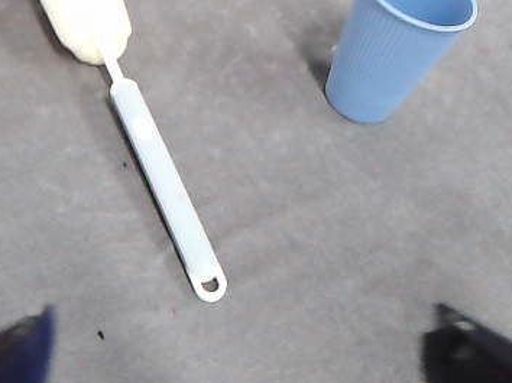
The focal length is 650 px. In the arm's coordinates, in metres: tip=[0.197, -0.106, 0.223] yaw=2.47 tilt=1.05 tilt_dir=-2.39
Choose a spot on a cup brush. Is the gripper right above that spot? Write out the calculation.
Cup brush: pixel (132, 109)
Spot straight below the gripper: below the picture
Error right in the picture ≈ -0.028 m
Error up in the picture ≈ 0.251 m
Picture right, in the arm's axes = (cos(yaw), sin(yaw)) = (cos(2.47), sin(2.47)) = (-0.783, 0.622)
Picture up, in the arm's axes = (-sin(yaw), cos(yaw)) = (-0.622, -0.783)
Move = error right × picture right + error up × picture up = -0.028 × (-0.783, 0.622) + 0.251 × (-0.622, -0.783) = (-0.134, -0.214) m
New position = tip + move = (0.197, -0.106) + (-0.134, -0.214) = (0.063, -0.320) m
Distance to move = √((-0.134)² + (-0.214)²) = 0.252 m
Lined up (within 0.02 m)? 0.252 ≥ 0.02, so no
